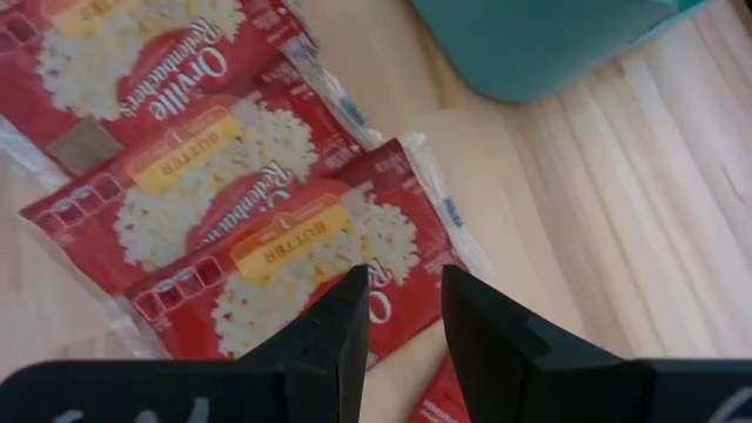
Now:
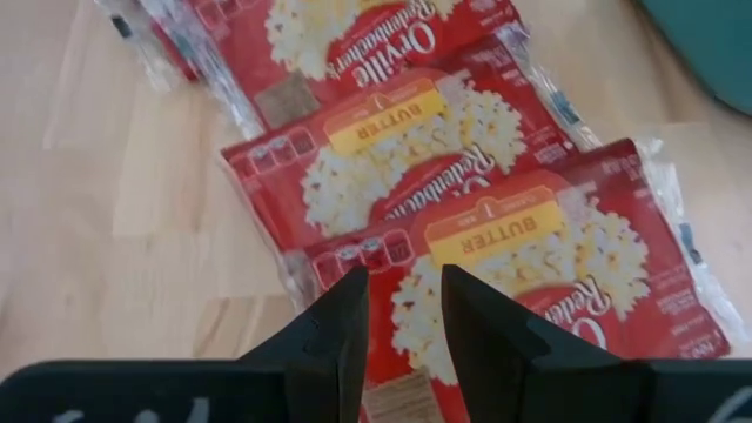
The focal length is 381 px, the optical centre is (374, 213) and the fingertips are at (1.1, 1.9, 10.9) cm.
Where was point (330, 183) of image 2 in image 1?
[143, 222]
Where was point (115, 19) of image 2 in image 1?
out of view
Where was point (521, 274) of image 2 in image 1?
[318, 270]
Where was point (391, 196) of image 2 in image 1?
[204, 223]
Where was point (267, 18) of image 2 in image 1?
[37, 64]
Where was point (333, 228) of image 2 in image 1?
[153, 263]
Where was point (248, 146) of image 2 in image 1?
[50, 202]
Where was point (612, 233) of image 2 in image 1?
[388, 220]
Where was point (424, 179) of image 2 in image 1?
[232, 201]
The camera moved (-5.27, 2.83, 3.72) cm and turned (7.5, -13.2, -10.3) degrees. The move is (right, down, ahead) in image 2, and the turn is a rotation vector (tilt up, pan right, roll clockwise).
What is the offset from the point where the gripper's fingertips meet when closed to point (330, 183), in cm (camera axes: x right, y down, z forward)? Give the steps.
Match in image 1: (143, 222)
Lens distortion: small
Without the rotation = (143, 222) rotated by (-7.5, 13.2, 10.3) degrees = (247, 239)
Disparity in x = 247 - 330 = -83 px
Pixels from centre = 247 - 374 = -127 px
Depth = (focal length · move right - pixels from centre · move ahead) / disparity = (381 · (-5.27) - (-127) · 3.72) / (-83) = (-2007.87 - (-472.44)) / (-83) = -1535.43 / (-83) = 18.5 cm
Right of the camera = (x - centre x) · depth / focal length = (330 - 374) · 18.5 / 381 = -2.1 cm
Down from the camera = (y - centre y) · depth / focal length = (183 - 213) · 18.5 / 381 = -1.5 cm
From the fingertips = (right, down, depth) - fingertips = (-2.1, -1.5, 18.5) - (1.1, 1.9, 10.9) = (-3.2, -3.4, 7.6) cm
If I closed now, would that point be between the fingertips? no
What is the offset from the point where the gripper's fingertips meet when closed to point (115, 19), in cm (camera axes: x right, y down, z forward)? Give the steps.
Match in image 1: out of view, so can't triangulate
Depth by eye ≈ 21.8 cm
Right of the camera ≈ -15.0 cm
Down from the camera ≈ -11.3 cm
From the fingertips = (right, down, depth) - fingertips = (-15.0, -11.3, 21.8) - (1.1, 1.9, 10.9) = (-16.1, -13.2, 10.9) cm
If I closed now, would that point be between the fingertips? no
